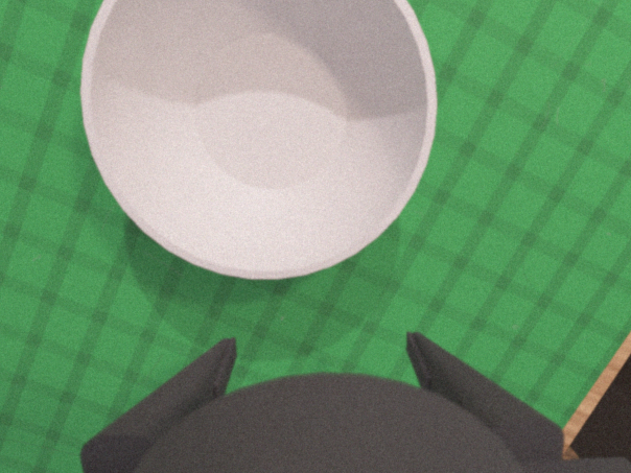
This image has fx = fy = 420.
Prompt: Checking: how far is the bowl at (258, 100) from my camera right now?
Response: 170 mm

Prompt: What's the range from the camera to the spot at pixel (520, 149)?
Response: 182 mm

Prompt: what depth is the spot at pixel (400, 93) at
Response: 153 mm

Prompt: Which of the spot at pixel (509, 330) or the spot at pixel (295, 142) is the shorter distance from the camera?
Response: The spot at pixel (295, 142)

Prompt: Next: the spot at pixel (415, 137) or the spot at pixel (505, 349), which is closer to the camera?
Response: The spot at pixel (415, 137)

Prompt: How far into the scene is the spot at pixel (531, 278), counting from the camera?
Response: 199 mm

